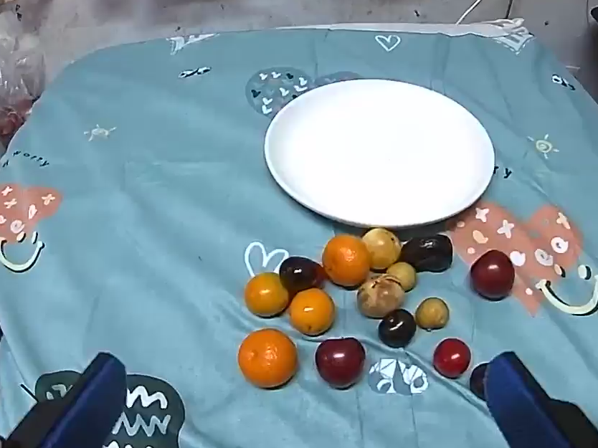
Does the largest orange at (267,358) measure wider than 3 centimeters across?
yes

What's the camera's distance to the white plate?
51.0 centimeters

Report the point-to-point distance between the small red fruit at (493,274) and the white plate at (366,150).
21.9 centimeters

